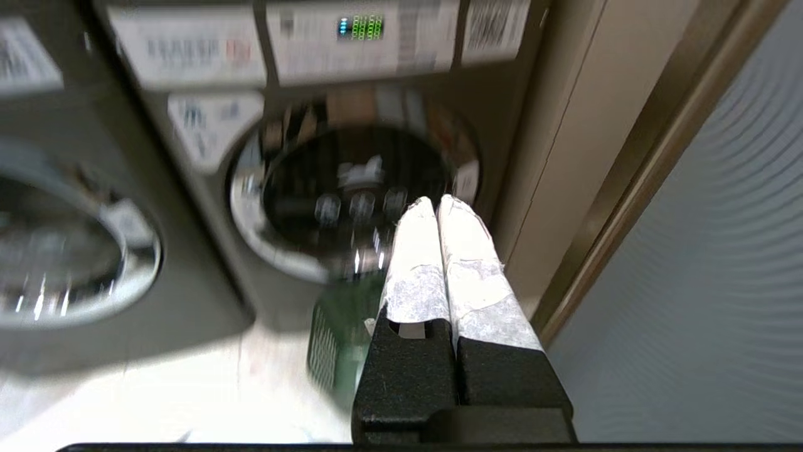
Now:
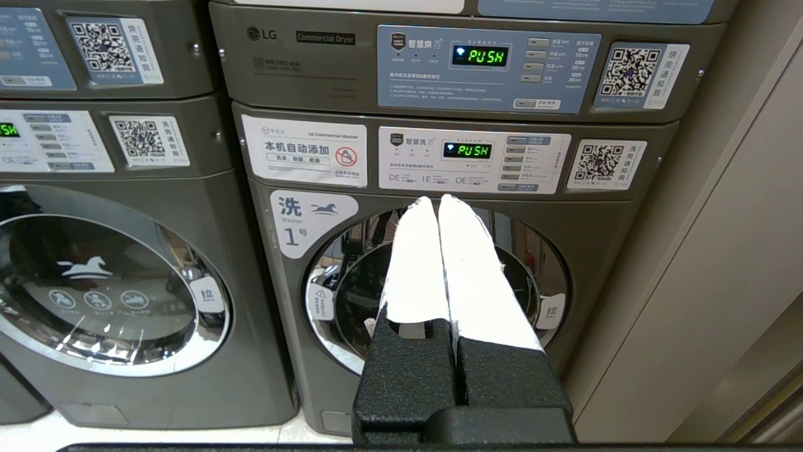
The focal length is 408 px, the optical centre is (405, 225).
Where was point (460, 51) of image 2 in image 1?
out of view
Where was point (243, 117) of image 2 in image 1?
[109, 11]
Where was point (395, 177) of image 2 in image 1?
[294, 67]
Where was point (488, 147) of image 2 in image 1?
[380, 22]
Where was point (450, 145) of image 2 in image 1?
[343, 24]
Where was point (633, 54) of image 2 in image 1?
out of view
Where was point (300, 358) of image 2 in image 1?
[244, 273]
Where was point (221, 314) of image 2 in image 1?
[149, 241]
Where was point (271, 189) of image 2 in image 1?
[166, 98]
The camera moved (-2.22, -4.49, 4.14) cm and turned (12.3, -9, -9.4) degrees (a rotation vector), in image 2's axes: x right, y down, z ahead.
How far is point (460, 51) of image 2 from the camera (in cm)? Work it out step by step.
In image 1: out of view, so can't triangulate
Estimated depth ≈ 51.4 cm
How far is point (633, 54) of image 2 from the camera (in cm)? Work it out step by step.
In image 1: out of view, so can't triangulate
Estimated depth ≈ 51.8 cm
